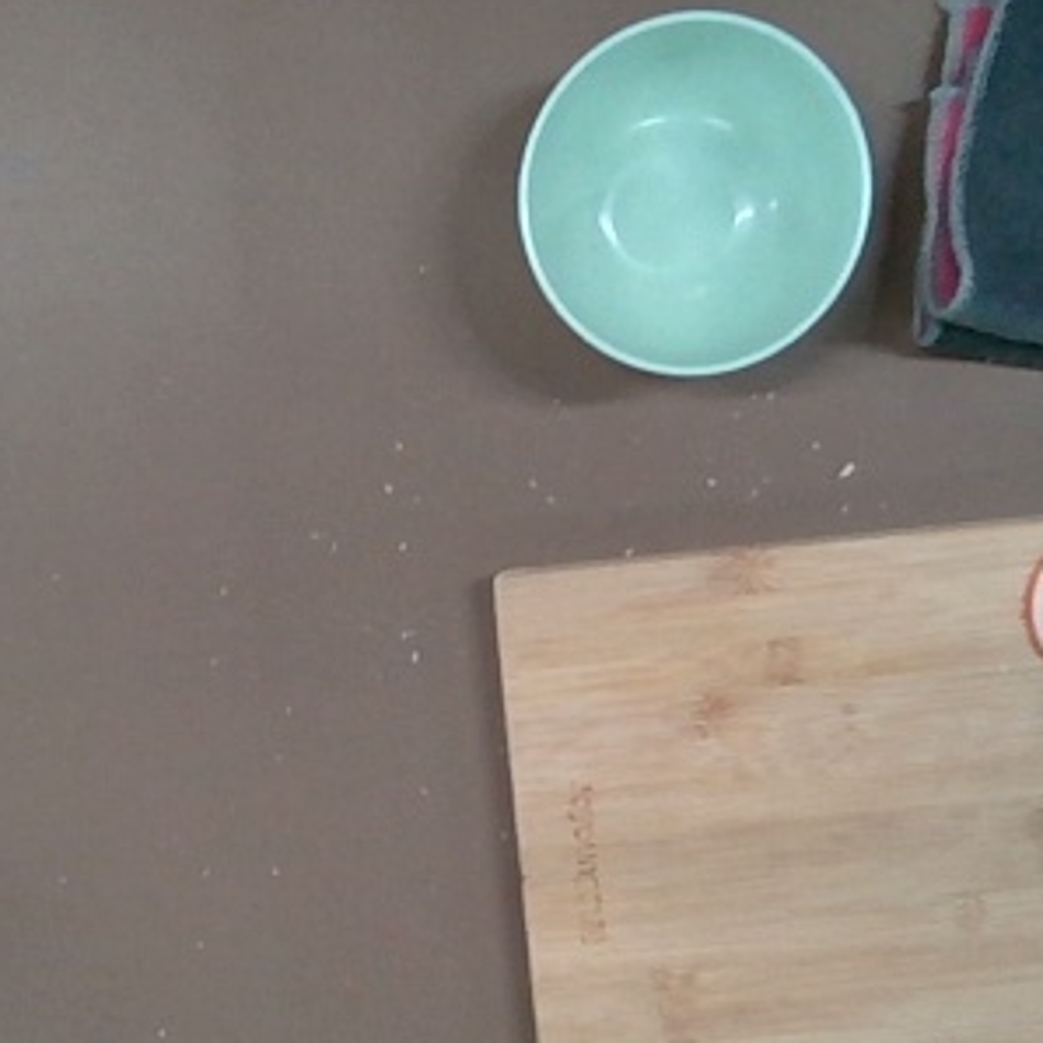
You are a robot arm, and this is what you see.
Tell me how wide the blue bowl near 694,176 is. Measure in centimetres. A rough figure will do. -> About 12 cm, judging by the image.
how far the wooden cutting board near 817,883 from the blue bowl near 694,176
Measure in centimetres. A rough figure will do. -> That's roughly 28 cm.
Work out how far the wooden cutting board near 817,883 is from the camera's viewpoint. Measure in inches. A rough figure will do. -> That's 22 in.
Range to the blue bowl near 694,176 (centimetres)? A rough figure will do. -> 50 cm.
